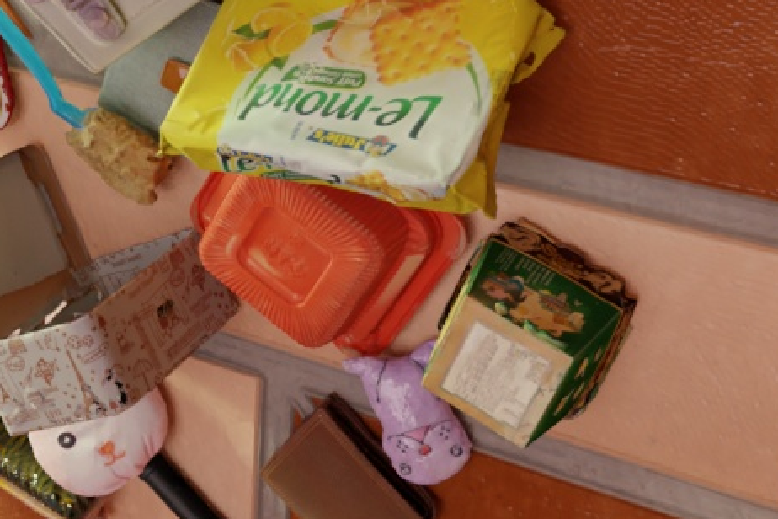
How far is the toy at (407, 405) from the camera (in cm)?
112.4
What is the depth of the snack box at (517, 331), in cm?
102.3
